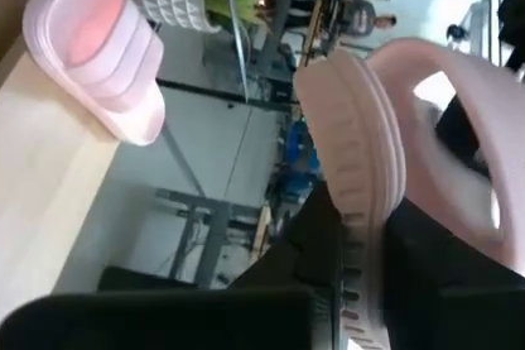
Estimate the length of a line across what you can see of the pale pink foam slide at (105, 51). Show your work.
Actual span ≈ 9.4 cm
Edges: (69, 92), (140, 13)
Apparent span = √((140 − 69)² + (92 − 13)²) = 106 px
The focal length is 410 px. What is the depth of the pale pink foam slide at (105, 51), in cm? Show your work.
Distance = focal length × actual span ÷ apparent span = 410 × 9.4 ÷ 106 = 36.4 cm
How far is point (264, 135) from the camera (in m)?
6.27
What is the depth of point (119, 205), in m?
2.49
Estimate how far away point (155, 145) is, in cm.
285.8
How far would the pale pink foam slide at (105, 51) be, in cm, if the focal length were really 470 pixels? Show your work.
Distance = focal length × actual span ÷ apparent span = 470 × 9.4 ÷ 106 = 41.7 cm
